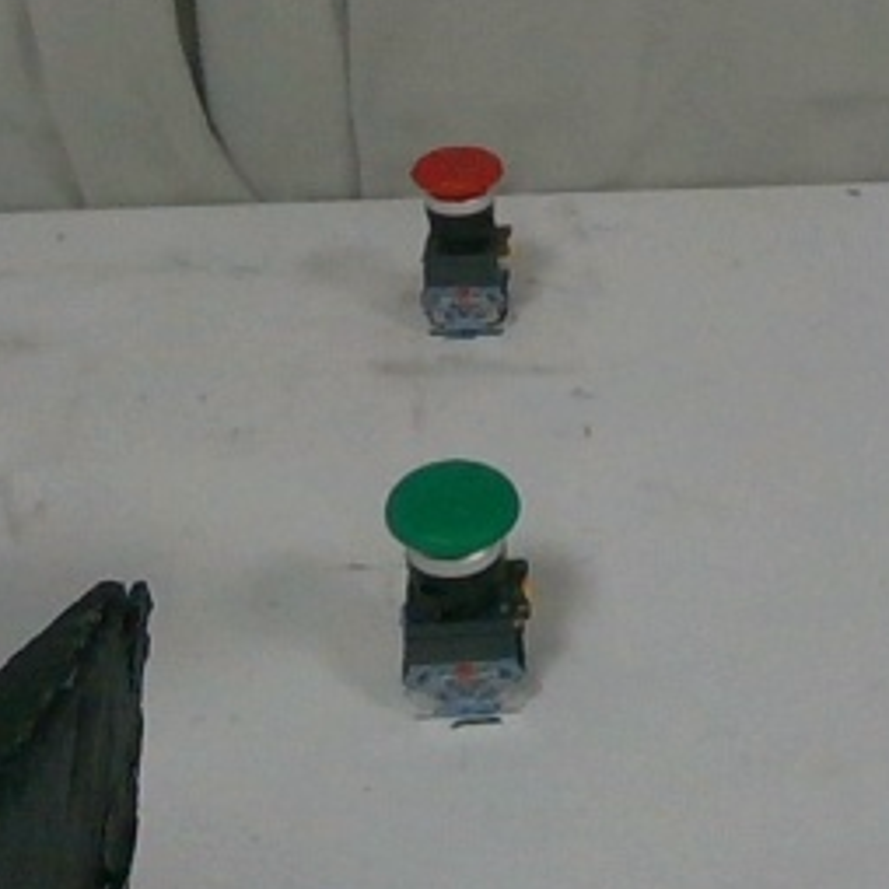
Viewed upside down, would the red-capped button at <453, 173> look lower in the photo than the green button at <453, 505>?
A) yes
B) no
A
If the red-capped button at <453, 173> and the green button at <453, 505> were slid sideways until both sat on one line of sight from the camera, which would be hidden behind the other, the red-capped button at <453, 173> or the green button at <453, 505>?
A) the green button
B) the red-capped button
B
